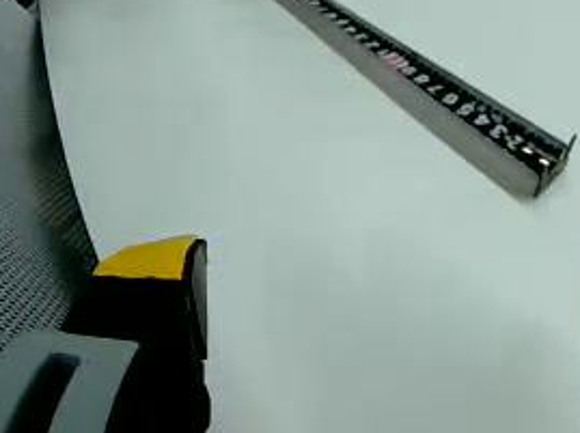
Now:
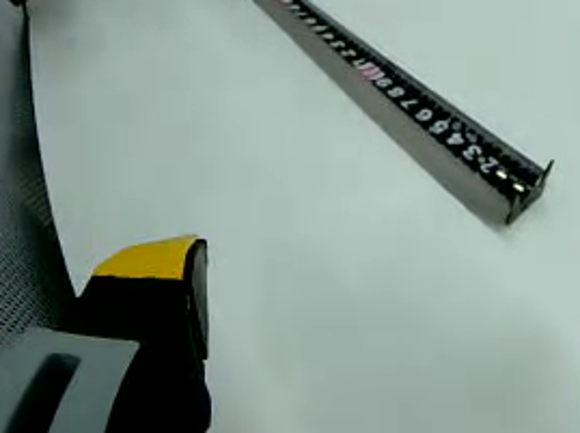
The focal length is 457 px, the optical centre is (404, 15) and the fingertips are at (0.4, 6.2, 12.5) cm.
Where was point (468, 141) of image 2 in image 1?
[494, 121]
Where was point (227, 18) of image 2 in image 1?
[246, 14]
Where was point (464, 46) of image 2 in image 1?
[481, 35]
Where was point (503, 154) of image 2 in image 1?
[528, 131]
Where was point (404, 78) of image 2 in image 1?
[427, 66]
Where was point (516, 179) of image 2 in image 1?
[543, 153]
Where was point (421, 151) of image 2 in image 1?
[450, 133]
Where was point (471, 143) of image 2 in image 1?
[496, 123]
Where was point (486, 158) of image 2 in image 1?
[512, 136]
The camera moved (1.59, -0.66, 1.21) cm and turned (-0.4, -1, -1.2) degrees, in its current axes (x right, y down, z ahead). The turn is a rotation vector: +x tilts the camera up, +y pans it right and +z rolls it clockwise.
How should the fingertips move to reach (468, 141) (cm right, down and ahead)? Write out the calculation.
In image 1: (494, 121)
Lens distortion: small
Without the rotation = (494, 121) rotated by (0.4, 1, 1.2) degrees = (500, 120)
Disparity in x = 500 - 468 = 32 px
Pixels from centre = 500 - 404 = 96 px
Depth = (focal length * move right - pixels from centre * move ahead) / disparity = (457 * 1.59 - 96 * 1.21) / 32 = (726.63 - 116.16) / 32 = 610.47 / 32 = 19.1 cm
Right of the camera ~ 2.8 cm
Down from the camera ~ 5.4 cm
From the fingertips = (right, down, depth) - fingertips = (2.8, 5.4, 19.1) - (0.4, 6.2, 12.5) = (2.4, -0.8, 6.6) cm
Is that point where the fingertips would close? no
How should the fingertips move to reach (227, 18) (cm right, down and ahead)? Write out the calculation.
In image 1: (246, 14)
Lens distortion: too large to triangulate
Estimated depth ~ 28.8 cm
Right of the camera ~ -11.8 cm
Down from the camera ~ 0.2 cm
From the fingertips = (right, down, depth) - fingertips = (-11.8, 0.2, 28.8) - (0.4, 6.2, 12.5) = (-12.2, -6.0, 16.3) cm
Is that point where the fingertips would close? no
